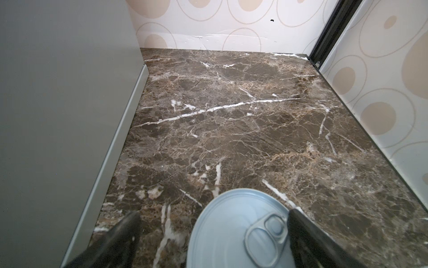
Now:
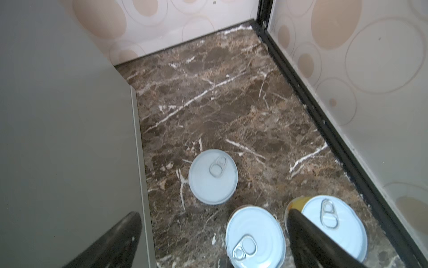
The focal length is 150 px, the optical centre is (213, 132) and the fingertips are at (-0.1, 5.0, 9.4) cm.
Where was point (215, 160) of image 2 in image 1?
[261, 220]
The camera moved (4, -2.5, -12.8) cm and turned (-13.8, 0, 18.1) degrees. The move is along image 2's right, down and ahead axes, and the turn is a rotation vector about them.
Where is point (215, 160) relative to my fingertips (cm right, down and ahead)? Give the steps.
Match in image 1: (261, 220)
Lens distortion: small
With the camera's turn undone = (261, 220) rotated by (13.8, 0, -18.1) degrees = (274, 160)
Parallax in x = 274 - 215 = 59 px
Pixels from centre = 274 - 213 = 61 px
Depth = (focal length · move right - pixels from centre · move ahead) / parallax = (150 · 4 - 61 · (-12.8)) / 59 = (600 - (-780.8)) / 59 = 1380.8 / 59 = 23.4 cm
Right of the camera ≈ 0.3 cm
Down from the camera ≈ 4.0 cm
Offset = (right, down, depth) - fingertips = (0.3, 4.0, 23.4) - (-0.1, 5.0, 9.4) = (0.4, -1.0, 14.0) cm
Between the fingers? no
